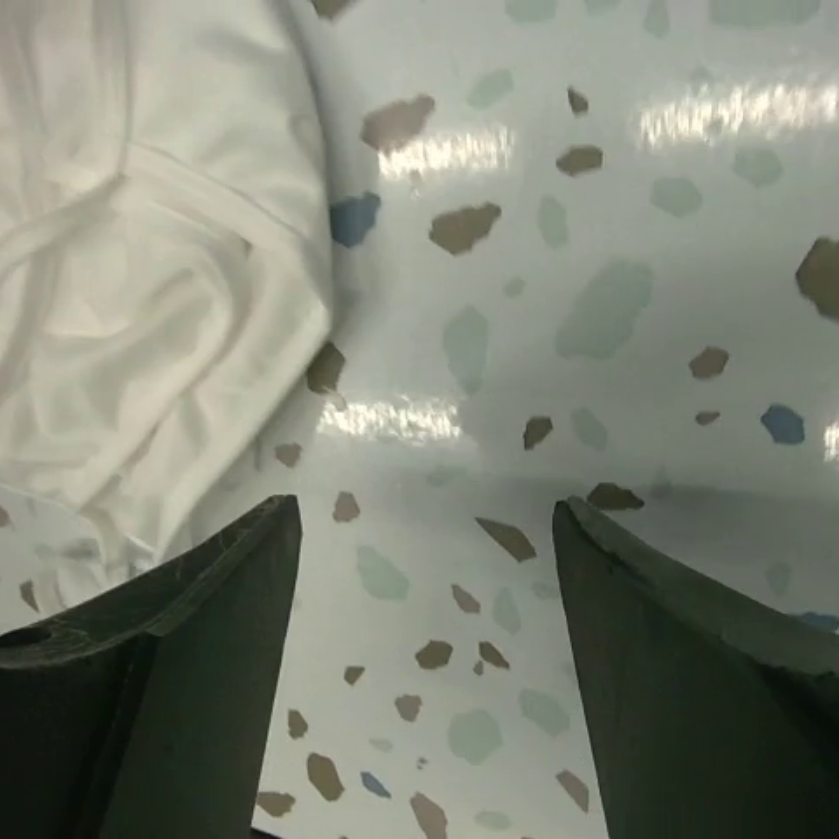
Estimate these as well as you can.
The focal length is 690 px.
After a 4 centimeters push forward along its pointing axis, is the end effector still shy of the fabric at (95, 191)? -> Yes
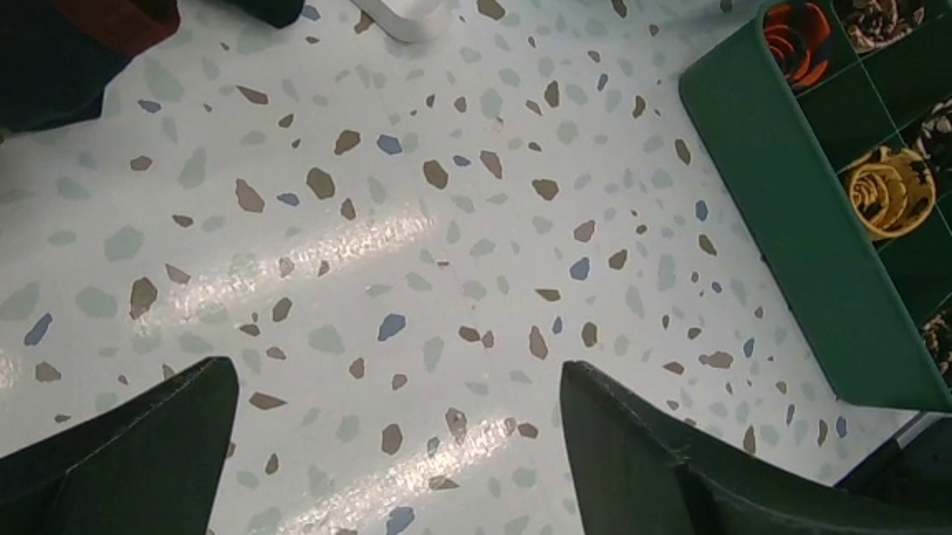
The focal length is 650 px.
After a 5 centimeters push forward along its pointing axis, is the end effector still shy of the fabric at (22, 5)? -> Yes
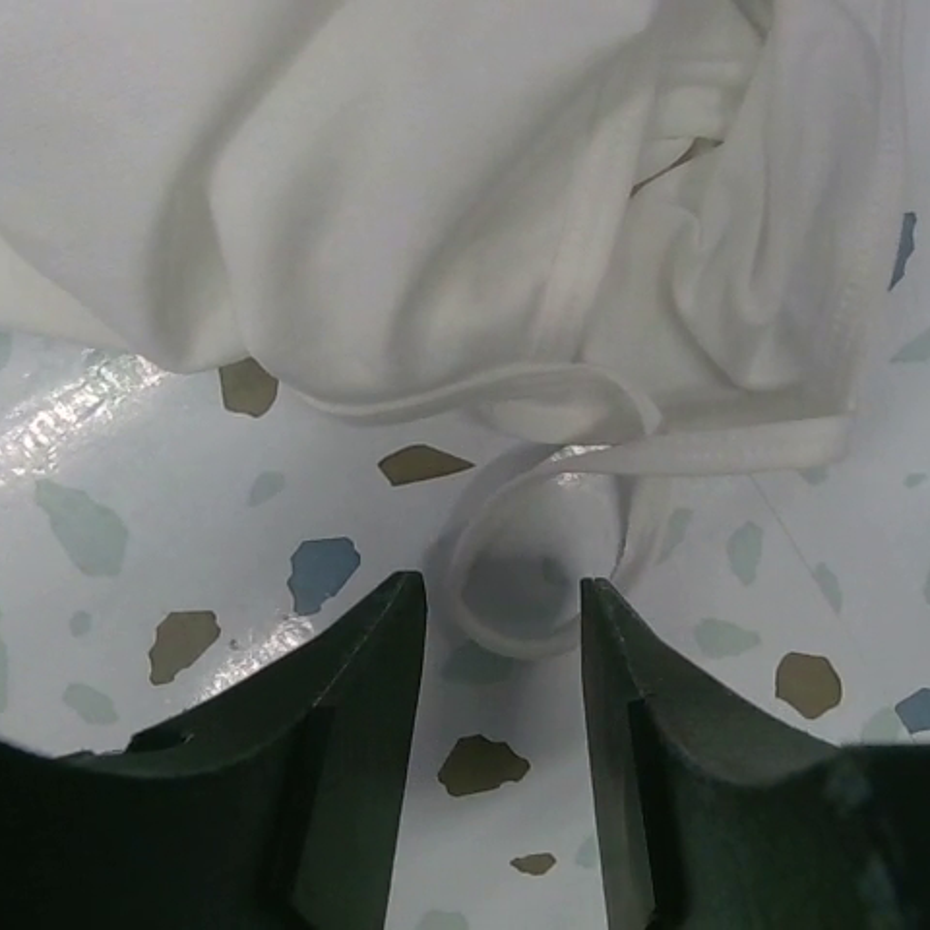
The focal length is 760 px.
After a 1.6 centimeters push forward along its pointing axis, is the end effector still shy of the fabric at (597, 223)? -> Yes
